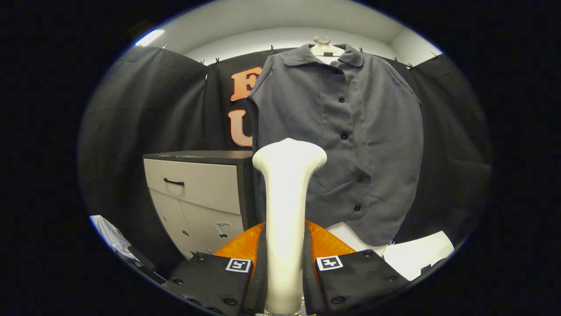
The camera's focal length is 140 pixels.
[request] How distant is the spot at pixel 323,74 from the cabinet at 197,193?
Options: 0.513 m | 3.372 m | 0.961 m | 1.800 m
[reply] 0.513 m
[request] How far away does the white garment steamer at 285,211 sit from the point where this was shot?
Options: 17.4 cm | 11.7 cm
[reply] 11.7 cm
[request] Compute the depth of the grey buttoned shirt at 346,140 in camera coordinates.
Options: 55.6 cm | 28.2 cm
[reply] 28.2 cm
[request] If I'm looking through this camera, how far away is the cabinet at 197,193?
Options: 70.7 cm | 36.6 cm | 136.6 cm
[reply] 36.6 cm
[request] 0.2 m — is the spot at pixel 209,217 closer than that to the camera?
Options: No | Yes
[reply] No
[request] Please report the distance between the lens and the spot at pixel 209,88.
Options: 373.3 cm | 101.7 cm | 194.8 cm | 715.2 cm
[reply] 101.7 cm
